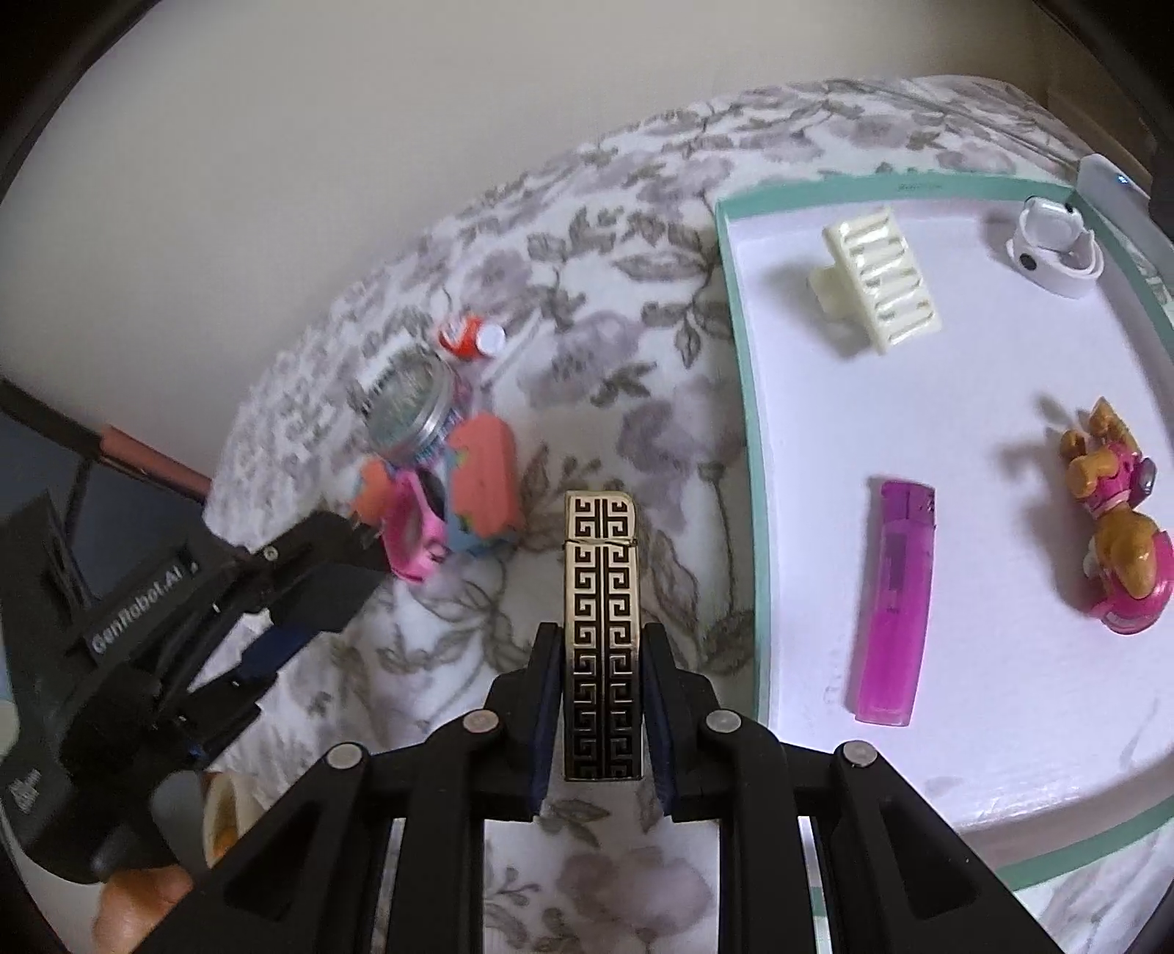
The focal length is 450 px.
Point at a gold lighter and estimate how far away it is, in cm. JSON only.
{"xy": [602, 632], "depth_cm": 11.4}
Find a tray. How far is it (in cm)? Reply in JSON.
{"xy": [832, 422], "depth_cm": 15.4}
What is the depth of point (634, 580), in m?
0.119
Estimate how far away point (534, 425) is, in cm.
23.2
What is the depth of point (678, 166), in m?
0.250
